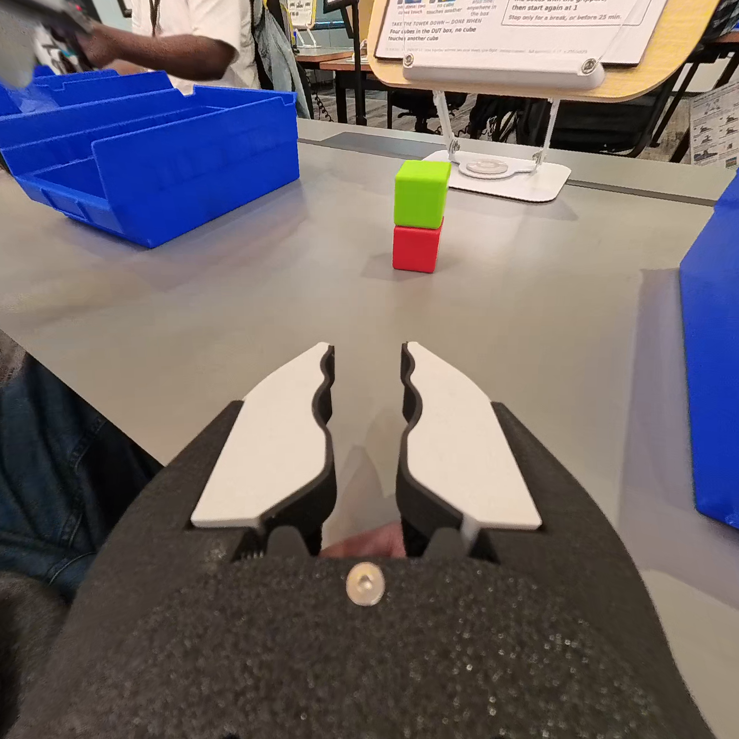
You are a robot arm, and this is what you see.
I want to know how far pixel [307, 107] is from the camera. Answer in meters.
1.24 m

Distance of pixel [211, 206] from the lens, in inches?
15 in

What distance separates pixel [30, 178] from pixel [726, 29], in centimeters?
205 cm

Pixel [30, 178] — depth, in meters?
0.36 m

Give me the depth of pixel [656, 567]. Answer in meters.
0.14 m

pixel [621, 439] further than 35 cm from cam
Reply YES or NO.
NO

